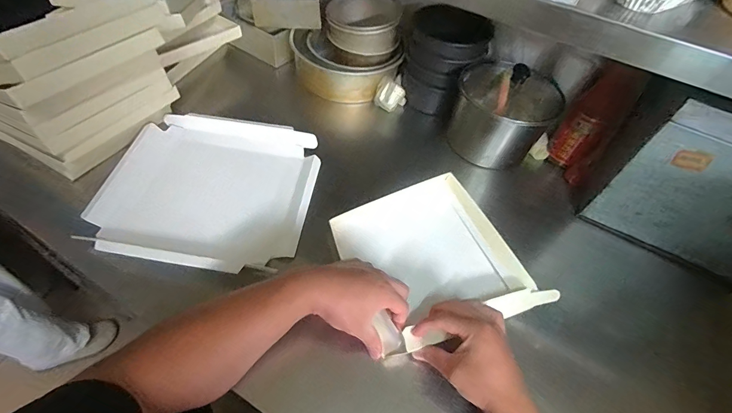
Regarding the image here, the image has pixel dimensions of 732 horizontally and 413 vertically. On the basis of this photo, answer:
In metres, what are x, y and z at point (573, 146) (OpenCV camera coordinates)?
(0.389, -0.111, 0.703)

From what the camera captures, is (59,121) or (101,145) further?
(101,145)

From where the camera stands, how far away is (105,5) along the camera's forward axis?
0.47 m

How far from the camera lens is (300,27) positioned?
82.7 cm

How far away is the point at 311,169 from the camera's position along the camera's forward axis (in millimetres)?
645

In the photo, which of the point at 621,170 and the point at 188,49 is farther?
the point at 188,49

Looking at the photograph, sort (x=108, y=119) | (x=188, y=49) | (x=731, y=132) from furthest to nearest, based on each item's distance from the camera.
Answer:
(x=188, y=49), (x=108, y=119), (x=731, y=132)

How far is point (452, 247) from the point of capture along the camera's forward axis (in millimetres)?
572

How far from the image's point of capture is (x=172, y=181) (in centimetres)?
61.9

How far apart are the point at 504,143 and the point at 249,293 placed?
541 millimetres

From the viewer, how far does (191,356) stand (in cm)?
38.8

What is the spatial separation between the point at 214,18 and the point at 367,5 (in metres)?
0.36

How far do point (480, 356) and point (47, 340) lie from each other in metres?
1.15

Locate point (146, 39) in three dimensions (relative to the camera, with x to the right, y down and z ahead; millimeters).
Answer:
(-341, -258, 548)

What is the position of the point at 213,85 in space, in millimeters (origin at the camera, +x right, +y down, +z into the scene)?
(-369, -292, 861)

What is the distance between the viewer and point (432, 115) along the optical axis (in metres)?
0.81

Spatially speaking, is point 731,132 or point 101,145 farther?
point 101,145

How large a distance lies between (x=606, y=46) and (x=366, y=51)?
1.479 ft

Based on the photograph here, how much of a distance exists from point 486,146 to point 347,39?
38.1 centimetres

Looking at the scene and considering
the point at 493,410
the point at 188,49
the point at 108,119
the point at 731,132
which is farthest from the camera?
the point at 188,49

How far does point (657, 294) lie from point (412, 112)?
21.86 inches

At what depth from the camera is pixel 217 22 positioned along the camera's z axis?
0.85 metres

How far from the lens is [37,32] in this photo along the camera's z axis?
0.42m
